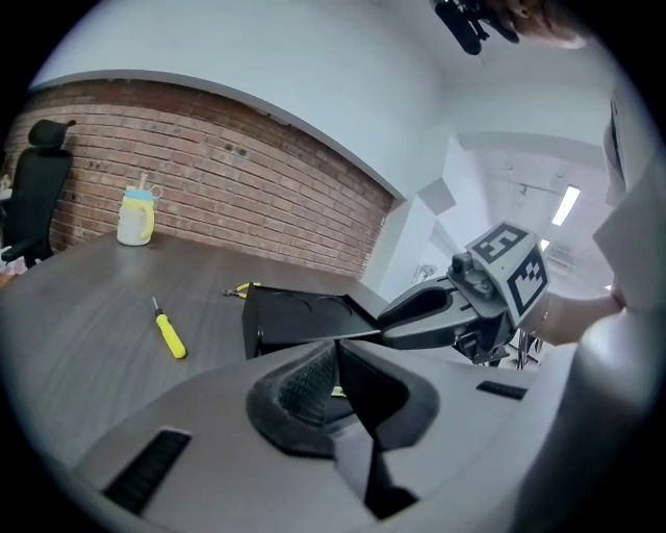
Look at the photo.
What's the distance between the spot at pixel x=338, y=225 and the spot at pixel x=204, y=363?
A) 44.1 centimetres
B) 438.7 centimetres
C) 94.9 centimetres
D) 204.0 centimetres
C
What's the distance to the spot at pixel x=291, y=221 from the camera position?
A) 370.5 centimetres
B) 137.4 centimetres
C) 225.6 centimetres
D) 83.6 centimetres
D
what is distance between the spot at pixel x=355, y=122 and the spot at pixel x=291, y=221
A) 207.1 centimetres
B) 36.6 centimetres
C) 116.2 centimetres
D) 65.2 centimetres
D
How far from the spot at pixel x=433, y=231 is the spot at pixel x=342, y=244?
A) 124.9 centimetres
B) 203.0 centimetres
A
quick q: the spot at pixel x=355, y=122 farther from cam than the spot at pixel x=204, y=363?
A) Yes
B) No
A
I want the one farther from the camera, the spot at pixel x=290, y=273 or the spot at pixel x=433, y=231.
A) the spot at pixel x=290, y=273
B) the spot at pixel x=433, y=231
B
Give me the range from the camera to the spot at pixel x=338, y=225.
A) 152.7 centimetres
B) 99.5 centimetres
B
